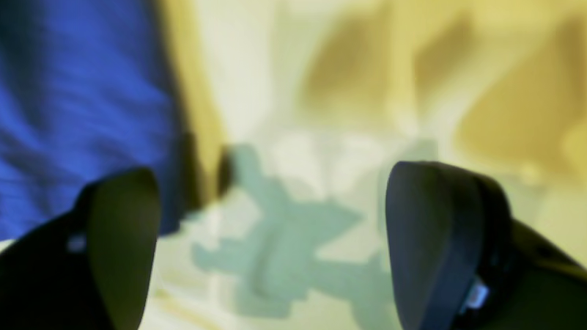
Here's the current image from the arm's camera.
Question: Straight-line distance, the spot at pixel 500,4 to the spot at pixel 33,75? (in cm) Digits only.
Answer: 16.5

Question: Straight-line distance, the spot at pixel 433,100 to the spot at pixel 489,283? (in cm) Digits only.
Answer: 7.0

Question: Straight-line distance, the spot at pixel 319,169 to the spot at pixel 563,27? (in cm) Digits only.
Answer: 7.9

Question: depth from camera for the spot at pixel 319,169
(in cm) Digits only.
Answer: 14.2

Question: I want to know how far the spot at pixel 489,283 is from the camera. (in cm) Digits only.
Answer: 6.8

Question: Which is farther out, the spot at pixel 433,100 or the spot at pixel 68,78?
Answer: spot at pixel 68,78

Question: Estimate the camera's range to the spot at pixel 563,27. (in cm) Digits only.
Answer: 11.2

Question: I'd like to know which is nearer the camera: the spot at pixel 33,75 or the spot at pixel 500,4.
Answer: spot at pixel 500,4

